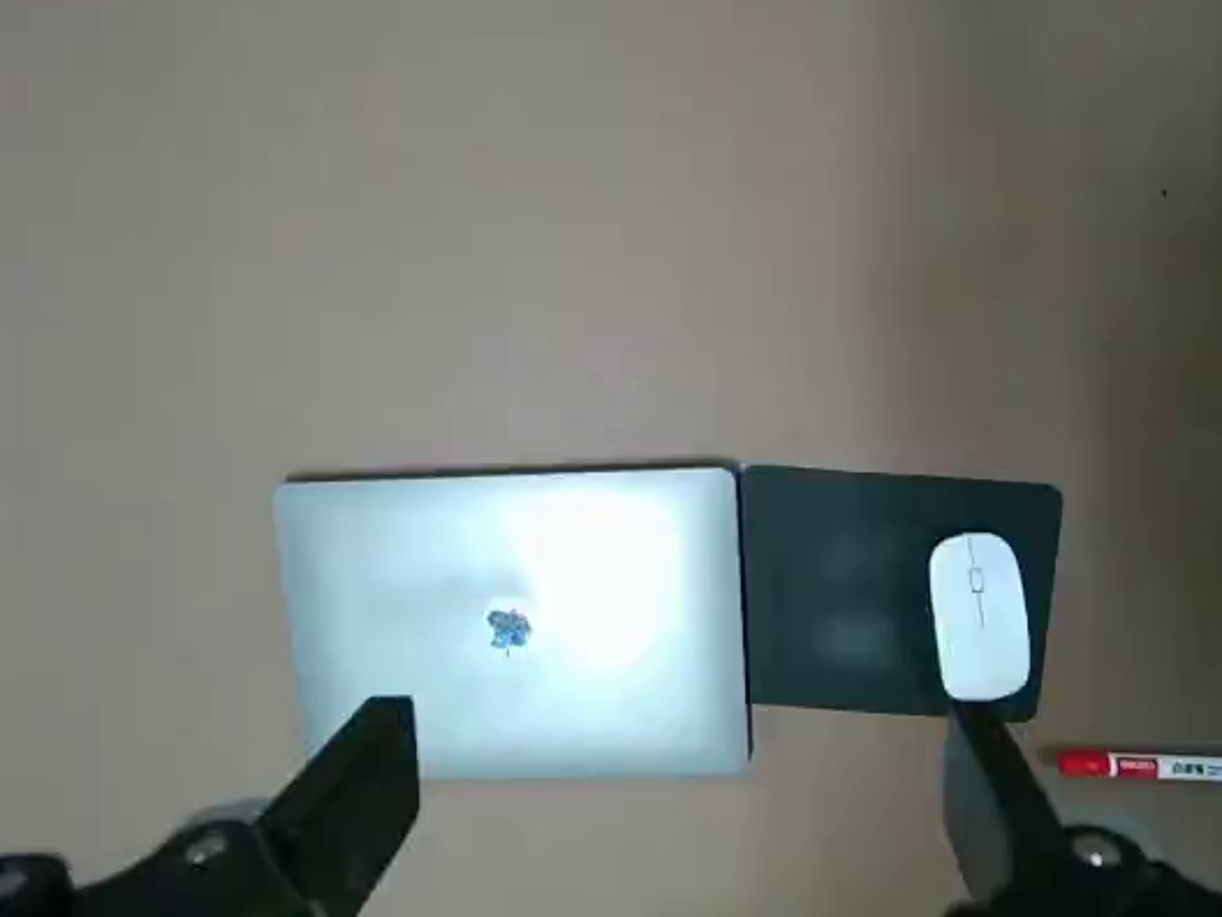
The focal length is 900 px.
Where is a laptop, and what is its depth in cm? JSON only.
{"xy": [554, 614], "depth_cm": 59.1}
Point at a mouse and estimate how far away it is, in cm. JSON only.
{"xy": [980, 617], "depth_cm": 56.5}
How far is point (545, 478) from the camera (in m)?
0.579
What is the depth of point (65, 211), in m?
0.574
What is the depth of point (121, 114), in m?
0.564
